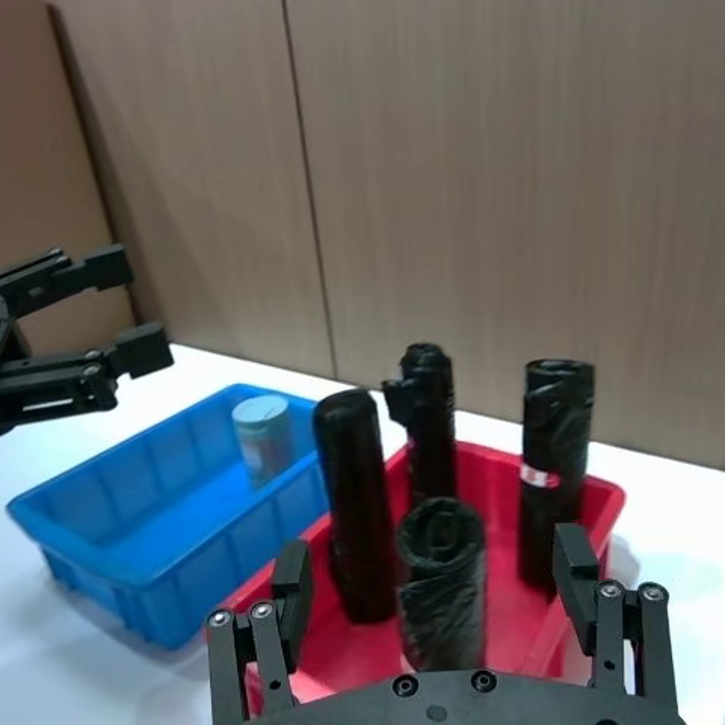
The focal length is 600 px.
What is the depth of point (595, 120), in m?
0.49
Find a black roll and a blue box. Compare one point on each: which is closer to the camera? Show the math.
Black roll: at (440, 539), depth ~ 25.4 cm
Blue box: at (154, 527), depth ~ 52.4 cm
Depths: 25.4 < 52.4
Answer: black roll
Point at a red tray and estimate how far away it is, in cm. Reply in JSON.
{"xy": [346, 656], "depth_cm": 39.0}
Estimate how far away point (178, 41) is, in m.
0.69
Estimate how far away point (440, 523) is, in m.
0.26
